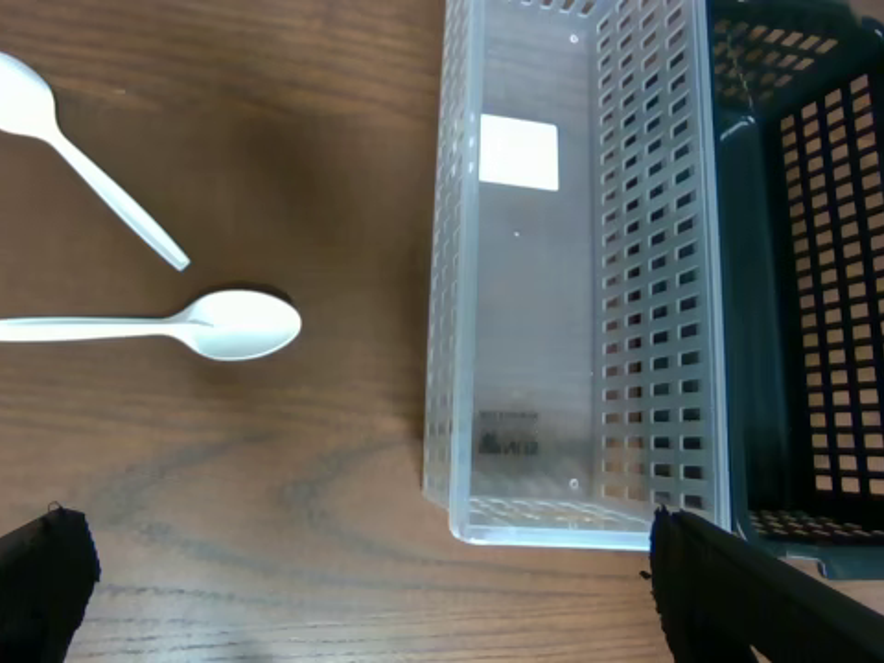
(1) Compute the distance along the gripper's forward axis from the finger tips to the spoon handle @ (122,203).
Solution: Roughly 0.247 m.
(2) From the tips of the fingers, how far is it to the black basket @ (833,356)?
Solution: Roughly 0.377 m.
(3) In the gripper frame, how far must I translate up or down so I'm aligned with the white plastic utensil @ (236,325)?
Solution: 0.064 m down.
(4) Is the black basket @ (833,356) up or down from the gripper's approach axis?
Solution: Down.
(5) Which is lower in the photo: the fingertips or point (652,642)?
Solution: Point (652,642).
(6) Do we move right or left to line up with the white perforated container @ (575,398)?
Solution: Right.
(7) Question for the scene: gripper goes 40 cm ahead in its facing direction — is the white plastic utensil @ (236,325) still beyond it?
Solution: No.
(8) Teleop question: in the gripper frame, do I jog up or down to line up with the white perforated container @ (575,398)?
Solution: Down.
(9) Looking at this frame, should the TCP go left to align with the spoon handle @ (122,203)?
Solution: Yes.
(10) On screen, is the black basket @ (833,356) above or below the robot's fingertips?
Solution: Above.
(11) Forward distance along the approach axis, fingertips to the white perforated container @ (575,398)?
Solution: Roughly 0.229 m.
